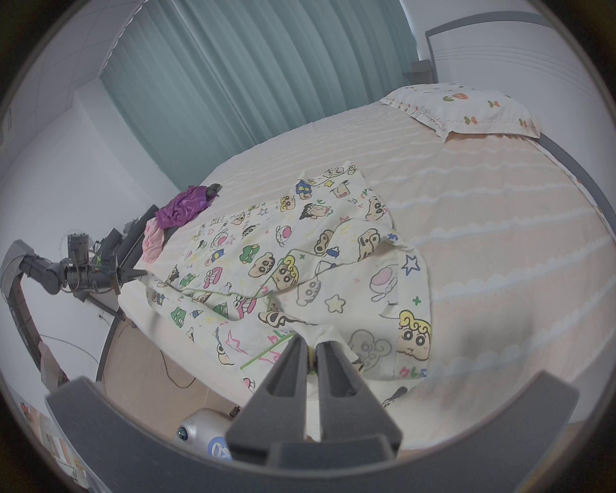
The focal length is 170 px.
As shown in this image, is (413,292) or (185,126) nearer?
(413,292)

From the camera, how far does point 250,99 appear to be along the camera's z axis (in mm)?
1146

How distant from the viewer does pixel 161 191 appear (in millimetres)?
1898

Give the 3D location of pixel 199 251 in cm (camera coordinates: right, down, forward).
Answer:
(-29.8, 1.3, 40.9)

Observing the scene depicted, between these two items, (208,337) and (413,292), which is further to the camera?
(208,337)

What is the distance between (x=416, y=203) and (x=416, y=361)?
21.9 centimetres

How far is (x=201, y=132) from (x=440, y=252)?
2.21 m

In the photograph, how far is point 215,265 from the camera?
0.33 meters

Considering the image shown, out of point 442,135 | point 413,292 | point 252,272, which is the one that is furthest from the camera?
point 442,135

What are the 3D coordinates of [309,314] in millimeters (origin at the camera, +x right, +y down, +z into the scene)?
(2, 80, 190)

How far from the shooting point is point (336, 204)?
0.908 feet

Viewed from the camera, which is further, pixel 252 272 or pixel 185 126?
pixel 185 126

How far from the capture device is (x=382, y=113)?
1.966 ft

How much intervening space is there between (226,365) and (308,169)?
1.568 feet

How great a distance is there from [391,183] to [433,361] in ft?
0.93

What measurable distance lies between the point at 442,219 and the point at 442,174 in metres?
0.12

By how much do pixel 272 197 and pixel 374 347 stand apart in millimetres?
399

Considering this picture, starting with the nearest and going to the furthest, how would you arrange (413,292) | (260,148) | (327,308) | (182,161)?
(413,292) < (327,308) < (260,148) < (182,161)

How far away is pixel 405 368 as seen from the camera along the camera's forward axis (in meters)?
0.11

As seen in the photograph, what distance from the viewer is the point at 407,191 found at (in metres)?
0.25

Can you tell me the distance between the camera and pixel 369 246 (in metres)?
0.20

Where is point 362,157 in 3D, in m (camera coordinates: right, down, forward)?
(0.141, -0.230, 0.385)

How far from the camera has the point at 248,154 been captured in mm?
1116
